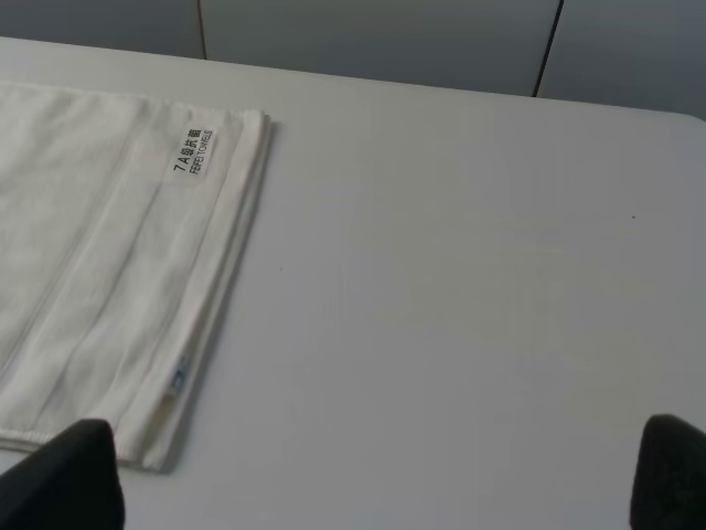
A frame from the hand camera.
Prompt: At what distance from the camera does the towel near <99, 254> appear? In cm, please. Answer in a sentence. It may not be in the frame, in which case answer absent.
Response: Along the camera's viewing axis, the towel near <99, 254> is 48.2 centimetres out.

